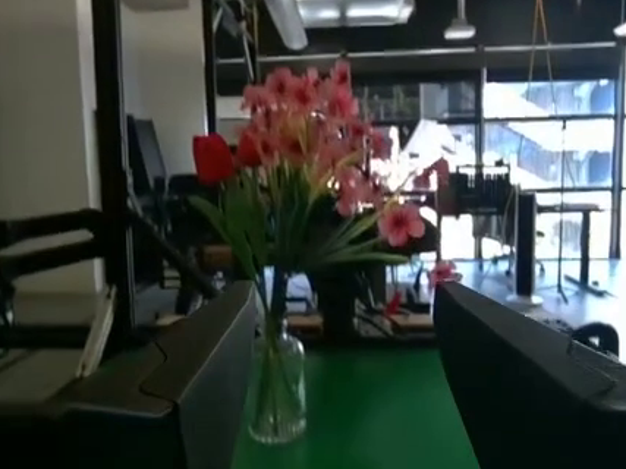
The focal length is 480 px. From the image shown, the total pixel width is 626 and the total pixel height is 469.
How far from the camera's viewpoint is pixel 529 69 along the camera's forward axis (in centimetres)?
451.3

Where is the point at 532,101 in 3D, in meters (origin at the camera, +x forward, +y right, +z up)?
(4.548, 2.109, 1.273)

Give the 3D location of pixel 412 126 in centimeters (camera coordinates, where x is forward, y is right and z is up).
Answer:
(469.5, 98.2, 106.2)

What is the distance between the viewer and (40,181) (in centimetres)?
407.4

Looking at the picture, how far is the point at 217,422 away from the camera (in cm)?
7.3

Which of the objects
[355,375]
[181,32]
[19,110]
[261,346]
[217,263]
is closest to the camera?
[261,346]

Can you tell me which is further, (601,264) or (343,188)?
(601,264)

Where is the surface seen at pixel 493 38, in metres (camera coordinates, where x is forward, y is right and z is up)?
(4.528, 1.726, 1.874)

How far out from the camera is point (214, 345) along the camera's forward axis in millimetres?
73

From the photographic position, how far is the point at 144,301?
828mm

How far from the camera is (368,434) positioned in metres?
0.51

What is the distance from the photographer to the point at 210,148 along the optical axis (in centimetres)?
42.6

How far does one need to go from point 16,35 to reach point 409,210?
15.403 feet

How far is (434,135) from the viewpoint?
4.67m

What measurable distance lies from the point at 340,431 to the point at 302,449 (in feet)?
0.17

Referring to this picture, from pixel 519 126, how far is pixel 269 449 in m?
4.73

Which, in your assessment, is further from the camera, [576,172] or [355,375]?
[576,172]

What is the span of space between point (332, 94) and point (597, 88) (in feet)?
16.37

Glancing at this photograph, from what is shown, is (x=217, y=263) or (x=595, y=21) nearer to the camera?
(x=217, y=263)

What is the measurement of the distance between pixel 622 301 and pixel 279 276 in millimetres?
4361

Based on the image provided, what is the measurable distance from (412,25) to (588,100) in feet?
5.95

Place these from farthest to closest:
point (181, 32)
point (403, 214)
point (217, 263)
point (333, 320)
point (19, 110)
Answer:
point (181, 32) → point (19, 110) → point (217, 263) → point (333, 320) → point (403, 214)

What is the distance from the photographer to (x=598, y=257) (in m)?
4.58
